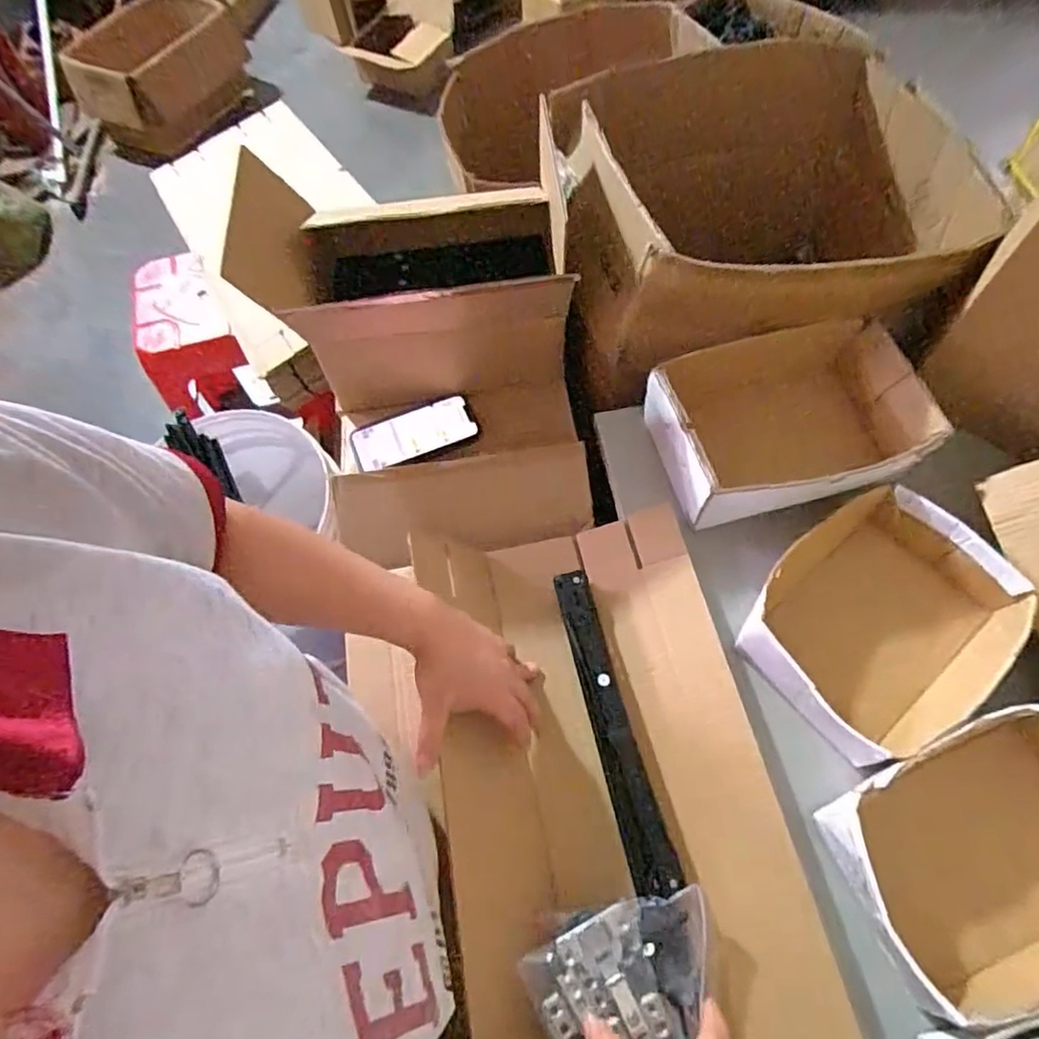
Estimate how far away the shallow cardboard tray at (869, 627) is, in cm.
62.1
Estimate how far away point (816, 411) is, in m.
0.632
